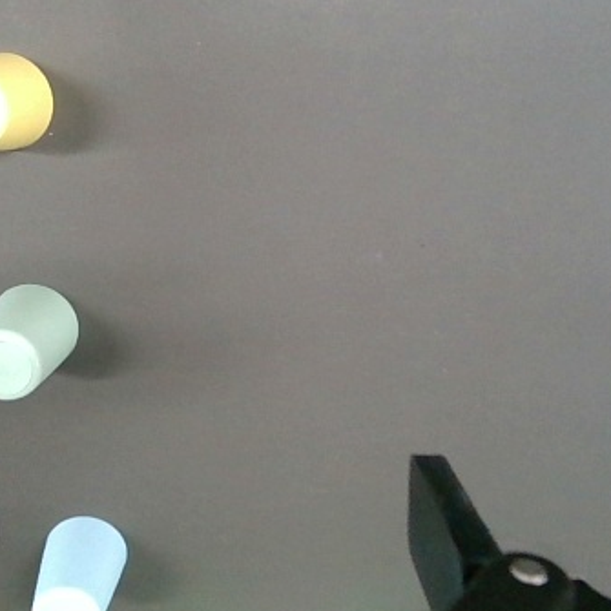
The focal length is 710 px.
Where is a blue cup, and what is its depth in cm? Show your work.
Pixel: (79, 580)
Edge pixels: (39, 571), (114, 592)
Span in pixels = √((114 - 39)² + (592 - 571)²) = 78 px
True span ≈ 6.7 cm
Distance = focal length × true span / span in pixels = 710 × 6.7 / 78 = 61.0 cm
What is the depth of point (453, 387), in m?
0.62
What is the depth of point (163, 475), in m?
0.64
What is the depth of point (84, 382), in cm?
61.6
